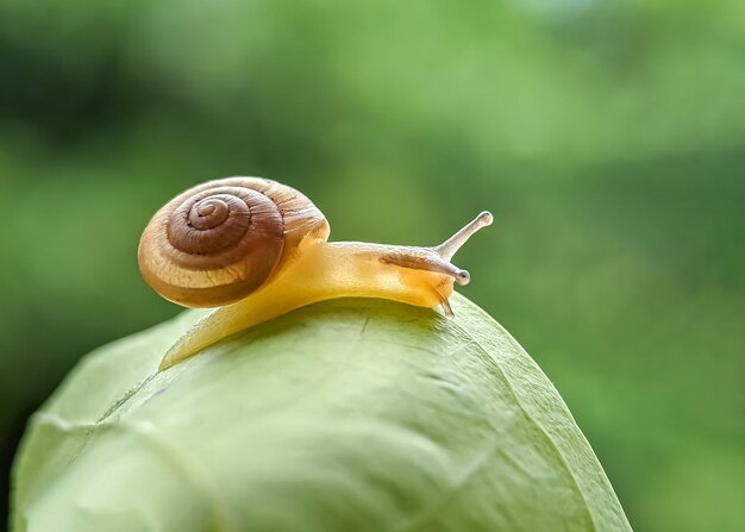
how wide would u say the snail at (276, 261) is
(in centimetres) Approx. 0.8 centimetres.
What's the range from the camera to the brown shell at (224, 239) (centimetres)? Approx. 8.5 centimetres.
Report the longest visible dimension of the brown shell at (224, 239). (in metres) Approx. 0.012 metres.
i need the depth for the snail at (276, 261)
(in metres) Approx. 0.086 metres.
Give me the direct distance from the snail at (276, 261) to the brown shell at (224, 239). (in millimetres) Approx. 4 millimetres.
